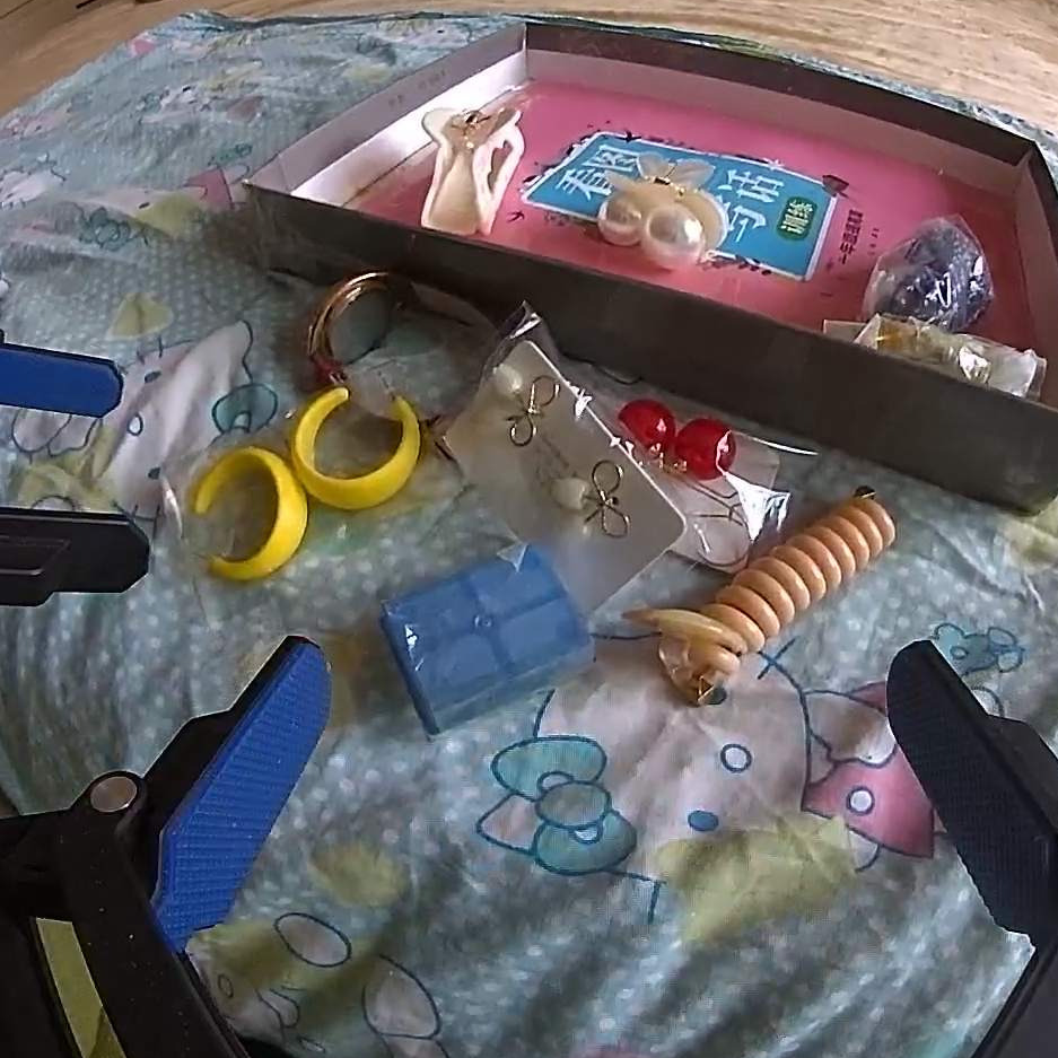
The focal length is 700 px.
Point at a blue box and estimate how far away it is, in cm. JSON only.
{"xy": [491, 634], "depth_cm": 14.8}
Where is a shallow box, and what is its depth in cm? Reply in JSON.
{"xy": [830, 169], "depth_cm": 31.0}
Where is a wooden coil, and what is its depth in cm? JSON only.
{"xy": [705, 644], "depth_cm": 15.9}
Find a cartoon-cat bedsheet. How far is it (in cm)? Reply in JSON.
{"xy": [611, 915], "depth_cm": 12.5}
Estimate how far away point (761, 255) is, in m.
0.256
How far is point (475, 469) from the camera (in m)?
0.186
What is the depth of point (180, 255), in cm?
25.7
